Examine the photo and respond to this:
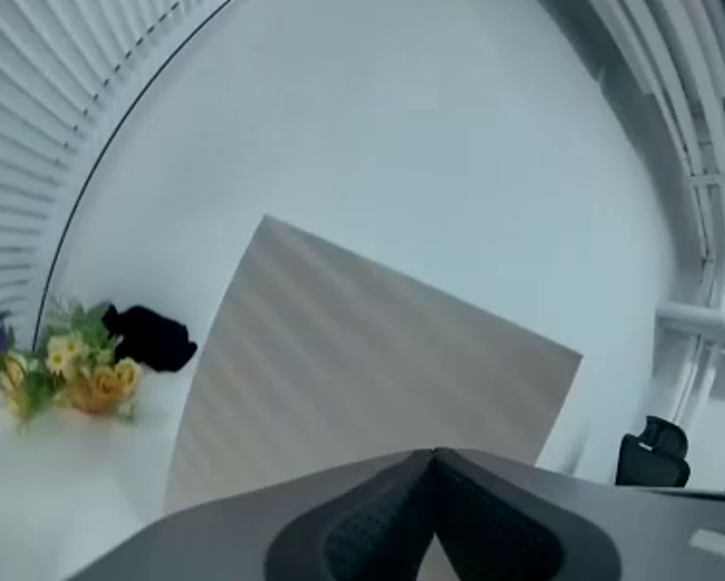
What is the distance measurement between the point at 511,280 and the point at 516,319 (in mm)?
160

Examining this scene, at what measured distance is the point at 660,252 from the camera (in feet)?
4.789

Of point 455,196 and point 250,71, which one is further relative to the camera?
point 455,196

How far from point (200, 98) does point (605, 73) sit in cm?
195.4

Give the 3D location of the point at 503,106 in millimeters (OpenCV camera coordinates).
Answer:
(473, -685, 869)

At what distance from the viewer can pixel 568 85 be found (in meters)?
0.968

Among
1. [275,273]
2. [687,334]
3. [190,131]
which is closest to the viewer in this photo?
[275,273]

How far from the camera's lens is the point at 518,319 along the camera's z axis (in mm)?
998

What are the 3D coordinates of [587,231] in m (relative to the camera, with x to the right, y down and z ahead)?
(1.049, -0.303, 1.093)

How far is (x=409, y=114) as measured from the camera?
772 millimetres

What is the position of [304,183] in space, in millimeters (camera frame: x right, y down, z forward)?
(-150, -264, 715)

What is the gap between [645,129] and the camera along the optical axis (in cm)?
124.8

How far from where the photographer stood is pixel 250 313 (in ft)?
0.665

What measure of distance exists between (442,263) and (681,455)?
4.914ft

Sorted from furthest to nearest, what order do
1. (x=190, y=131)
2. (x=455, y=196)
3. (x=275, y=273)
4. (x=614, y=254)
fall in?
(x=614, y=254) > (x=455, y=196) > (x=190, y=131) > (x=275, y=273)

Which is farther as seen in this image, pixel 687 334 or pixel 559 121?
pixel 687 334

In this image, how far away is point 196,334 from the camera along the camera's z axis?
2.238 ft

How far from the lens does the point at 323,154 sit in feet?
2.362

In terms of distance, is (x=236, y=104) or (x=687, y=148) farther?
(x=687, y=148)

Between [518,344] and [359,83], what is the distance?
836 mm

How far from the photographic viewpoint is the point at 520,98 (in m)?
0.888

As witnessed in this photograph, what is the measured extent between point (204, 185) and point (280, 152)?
7.59 inches

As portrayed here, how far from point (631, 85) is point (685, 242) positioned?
1719 millimetres
